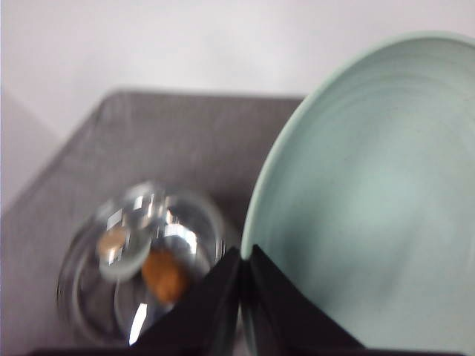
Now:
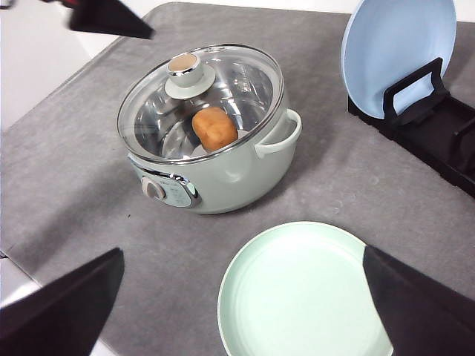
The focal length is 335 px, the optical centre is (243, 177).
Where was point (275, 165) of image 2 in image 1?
hidden
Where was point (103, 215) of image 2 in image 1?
out of view
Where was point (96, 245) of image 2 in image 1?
out of view
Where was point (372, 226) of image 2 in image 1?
out of view
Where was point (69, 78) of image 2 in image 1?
[24, 190]
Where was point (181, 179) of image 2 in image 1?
out of view
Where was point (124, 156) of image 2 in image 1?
hidden
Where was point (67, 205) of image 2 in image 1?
out of view
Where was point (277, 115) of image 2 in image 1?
hidden
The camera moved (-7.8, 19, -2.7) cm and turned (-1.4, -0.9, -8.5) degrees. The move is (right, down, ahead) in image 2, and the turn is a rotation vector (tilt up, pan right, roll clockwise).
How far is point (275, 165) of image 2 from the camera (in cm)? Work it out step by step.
Match in image 1: hidden, so can't triangulate
Depth by eye ≈ 45.1 cm
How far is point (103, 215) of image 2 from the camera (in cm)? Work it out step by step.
Match in image 1: out of view, so can't triangulate
Depth by eye ≈ 56.1 cm
